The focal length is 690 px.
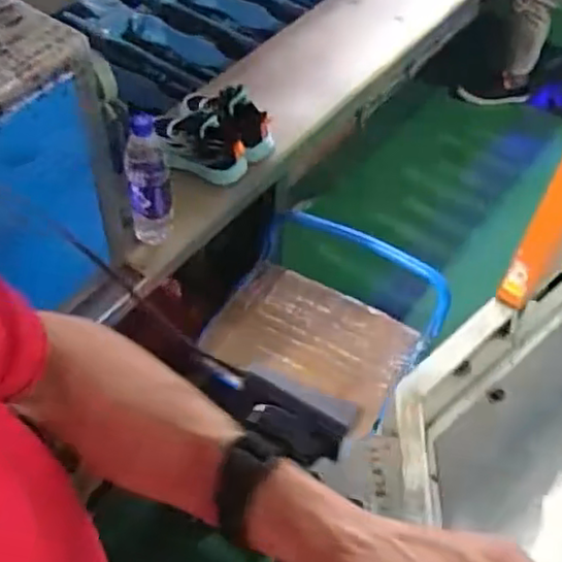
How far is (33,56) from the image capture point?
0.728m

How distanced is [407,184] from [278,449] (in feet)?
6.302

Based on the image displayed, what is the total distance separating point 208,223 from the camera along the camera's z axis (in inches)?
44.15

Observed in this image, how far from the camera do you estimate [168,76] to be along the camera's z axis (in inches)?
63.12

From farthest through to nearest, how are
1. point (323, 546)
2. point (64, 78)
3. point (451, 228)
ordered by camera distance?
point (451, 228) → point (64, 78) → point (323, 546)

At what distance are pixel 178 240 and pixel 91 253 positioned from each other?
14.3 cm

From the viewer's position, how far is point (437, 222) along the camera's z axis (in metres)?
2.132

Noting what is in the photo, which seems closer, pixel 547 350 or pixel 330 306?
pixel 547 350

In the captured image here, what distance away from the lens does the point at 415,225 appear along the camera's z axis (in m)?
2.144

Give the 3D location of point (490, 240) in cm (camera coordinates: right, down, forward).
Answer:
(61.7, -12.0, 208.2)

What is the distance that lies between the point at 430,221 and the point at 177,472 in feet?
6.062

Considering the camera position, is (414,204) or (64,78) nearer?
(64,78)

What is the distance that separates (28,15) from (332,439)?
25.53 inches

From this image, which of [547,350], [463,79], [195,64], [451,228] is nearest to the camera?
[547,350]

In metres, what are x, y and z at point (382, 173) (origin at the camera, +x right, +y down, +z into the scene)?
(0.322, -0.344, 2.228)

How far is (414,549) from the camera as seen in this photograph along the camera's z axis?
327 millimetres

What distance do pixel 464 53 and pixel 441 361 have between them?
6.109 feet

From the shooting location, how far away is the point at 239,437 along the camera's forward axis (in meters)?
0.380

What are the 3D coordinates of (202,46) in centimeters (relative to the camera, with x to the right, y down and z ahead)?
(-18.1, -54.0, 157.2)

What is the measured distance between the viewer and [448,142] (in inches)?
89.97

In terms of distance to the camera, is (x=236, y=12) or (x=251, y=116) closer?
(x=251, y=116)

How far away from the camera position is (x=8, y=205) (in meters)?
0.832

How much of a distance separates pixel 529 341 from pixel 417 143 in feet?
4.606
